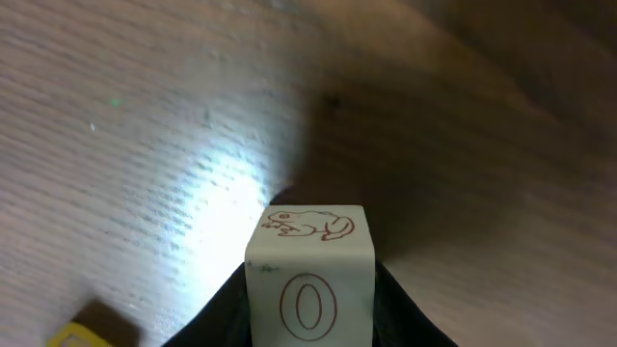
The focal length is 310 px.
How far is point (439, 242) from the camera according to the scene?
0.10 meters

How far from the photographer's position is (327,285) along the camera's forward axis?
0.241ft

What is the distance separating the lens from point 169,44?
0.292ft

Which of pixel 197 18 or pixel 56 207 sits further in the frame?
pixel 56 207

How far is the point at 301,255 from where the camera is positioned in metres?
0.07

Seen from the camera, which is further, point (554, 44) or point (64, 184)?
point (64, 184)

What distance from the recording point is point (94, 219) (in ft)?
0.35

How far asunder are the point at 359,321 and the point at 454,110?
62 mm

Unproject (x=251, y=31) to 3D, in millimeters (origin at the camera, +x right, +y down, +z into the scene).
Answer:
(-15, -39, 86)

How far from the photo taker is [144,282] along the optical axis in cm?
11.2

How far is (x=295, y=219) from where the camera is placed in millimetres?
90

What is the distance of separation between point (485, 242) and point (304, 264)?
62mm

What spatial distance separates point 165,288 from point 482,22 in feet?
0.43

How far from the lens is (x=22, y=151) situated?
0.10 m

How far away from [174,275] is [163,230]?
17mm

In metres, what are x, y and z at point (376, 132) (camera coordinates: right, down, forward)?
(0.021, -0.012, 0.091)

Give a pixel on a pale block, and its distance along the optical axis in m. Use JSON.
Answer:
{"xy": [310, 280], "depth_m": 0.073}
